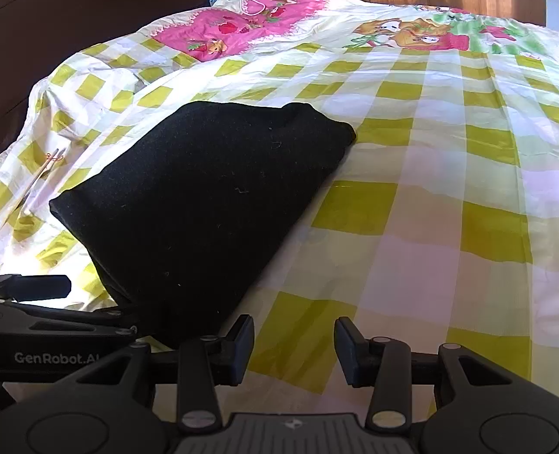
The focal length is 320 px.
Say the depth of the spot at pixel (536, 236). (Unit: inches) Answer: 7.1
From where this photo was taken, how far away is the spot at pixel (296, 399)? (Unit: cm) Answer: 15.4
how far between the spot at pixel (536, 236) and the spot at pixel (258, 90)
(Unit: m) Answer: 0.439
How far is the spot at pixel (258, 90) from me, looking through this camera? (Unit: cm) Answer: 48.8
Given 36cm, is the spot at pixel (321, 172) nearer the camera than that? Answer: Yes
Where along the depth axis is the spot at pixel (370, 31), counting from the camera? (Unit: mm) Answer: 661
